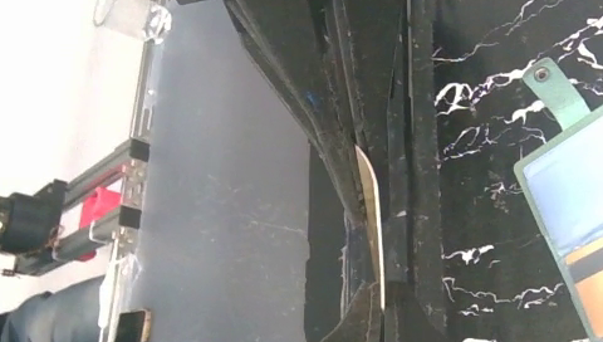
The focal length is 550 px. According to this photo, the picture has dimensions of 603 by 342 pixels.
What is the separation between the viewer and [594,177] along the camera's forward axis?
1.026 ft

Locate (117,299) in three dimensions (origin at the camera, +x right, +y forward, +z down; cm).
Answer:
(-26.0, 81.8, 18.6)

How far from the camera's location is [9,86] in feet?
7.322

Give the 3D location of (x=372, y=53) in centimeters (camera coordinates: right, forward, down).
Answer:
(1.9, 14.4, -3.0)

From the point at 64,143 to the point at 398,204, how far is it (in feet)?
5.604

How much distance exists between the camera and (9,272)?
43.86 inches

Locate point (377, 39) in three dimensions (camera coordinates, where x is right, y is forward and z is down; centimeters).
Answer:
(2.0, 14.3, -3.4)

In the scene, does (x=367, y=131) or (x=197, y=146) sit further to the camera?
(x=197, y=146)

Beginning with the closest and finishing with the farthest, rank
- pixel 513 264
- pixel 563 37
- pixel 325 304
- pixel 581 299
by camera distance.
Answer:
pixel 581 299, pixel 513 264, pixel 563 37, pixel 325 304

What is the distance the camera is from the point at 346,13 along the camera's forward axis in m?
0.138

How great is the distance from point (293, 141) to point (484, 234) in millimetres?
270

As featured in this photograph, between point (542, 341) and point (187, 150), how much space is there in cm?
57.6

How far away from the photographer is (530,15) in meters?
0.400

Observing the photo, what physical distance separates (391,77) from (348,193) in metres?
0.037

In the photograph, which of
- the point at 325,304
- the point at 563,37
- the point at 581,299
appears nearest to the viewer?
the point at 581,299

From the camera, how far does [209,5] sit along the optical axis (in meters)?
0.878

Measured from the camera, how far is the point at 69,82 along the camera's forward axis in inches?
83.57

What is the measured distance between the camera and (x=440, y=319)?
38.1 cm

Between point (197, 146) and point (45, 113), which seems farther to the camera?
point (45, 113)

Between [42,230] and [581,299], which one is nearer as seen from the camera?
[581,299]

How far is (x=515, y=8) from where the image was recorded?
0.413m

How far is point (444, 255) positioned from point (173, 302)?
1.351 ft

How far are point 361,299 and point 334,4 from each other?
0.240ft
